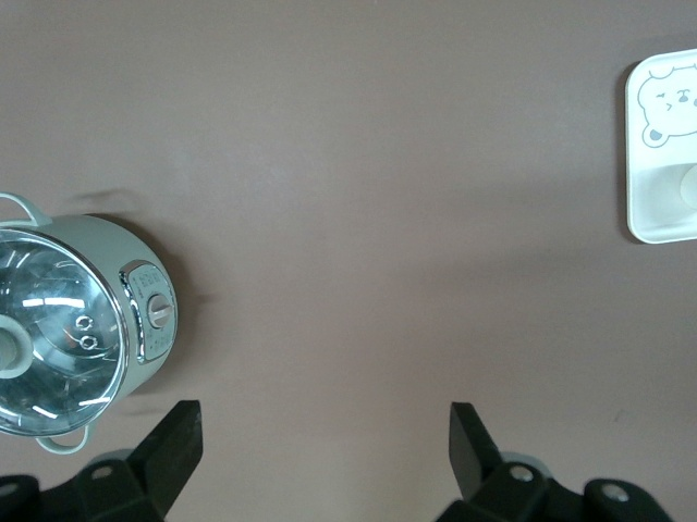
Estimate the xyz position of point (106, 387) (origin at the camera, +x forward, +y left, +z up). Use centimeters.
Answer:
(51.8, 30.4, -15.1)

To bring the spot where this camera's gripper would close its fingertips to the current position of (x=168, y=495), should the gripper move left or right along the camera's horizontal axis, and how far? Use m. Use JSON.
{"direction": "left", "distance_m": 0.044}

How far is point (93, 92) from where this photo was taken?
1.764 feet

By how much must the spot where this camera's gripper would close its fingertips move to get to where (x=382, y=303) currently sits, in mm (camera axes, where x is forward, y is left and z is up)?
(404, -52, 11)

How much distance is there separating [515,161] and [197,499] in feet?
2.201

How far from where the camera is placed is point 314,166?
0.540 meters

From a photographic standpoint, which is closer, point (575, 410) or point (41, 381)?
point (41, 381)

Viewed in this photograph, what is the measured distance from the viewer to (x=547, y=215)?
21.05 inches

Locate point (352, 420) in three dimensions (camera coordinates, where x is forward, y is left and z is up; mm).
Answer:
(603, 0, -222)

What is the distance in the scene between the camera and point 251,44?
0.516m

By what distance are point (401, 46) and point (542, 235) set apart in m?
0.295

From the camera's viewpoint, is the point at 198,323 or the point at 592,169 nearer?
the point at 592,169

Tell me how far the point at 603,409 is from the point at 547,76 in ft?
1.469

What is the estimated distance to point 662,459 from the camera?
58.7 cm

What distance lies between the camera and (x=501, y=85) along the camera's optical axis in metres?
0.509

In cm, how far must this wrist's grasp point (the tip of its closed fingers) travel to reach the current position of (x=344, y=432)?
47.8

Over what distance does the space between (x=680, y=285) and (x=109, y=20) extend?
31.41 inches

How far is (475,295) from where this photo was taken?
0.559 meters

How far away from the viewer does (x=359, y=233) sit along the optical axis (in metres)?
0.552

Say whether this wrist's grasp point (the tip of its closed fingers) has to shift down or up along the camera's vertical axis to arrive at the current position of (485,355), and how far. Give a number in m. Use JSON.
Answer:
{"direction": "down", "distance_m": 0.060}

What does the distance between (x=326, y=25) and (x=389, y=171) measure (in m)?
0.190

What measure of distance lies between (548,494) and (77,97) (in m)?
0.654

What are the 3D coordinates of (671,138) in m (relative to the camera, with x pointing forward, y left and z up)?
(0.506, -0.386, 0.154)

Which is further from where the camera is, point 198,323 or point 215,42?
point 198,323

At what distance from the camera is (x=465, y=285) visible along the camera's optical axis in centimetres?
55.7
